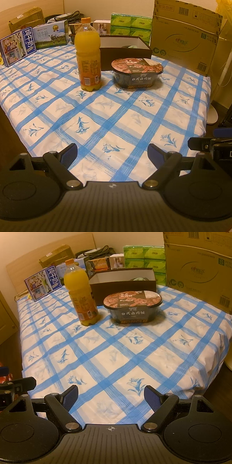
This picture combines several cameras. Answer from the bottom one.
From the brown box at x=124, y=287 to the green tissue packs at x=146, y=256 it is 336 millimeters.
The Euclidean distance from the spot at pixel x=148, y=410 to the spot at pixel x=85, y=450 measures 262 millimeters.
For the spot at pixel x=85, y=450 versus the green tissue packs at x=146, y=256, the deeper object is the green tissue packs at x=146, y=256.
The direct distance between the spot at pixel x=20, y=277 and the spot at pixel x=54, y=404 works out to 1932 millimeters.
